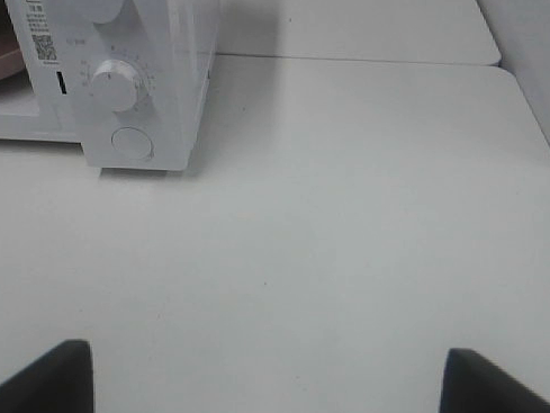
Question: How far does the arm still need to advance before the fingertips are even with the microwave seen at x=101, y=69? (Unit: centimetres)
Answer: Estimated 35.3 centimetres.

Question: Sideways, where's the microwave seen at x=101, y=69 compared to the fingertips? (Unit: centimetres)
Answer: Approximately 12.5 centimetres left.

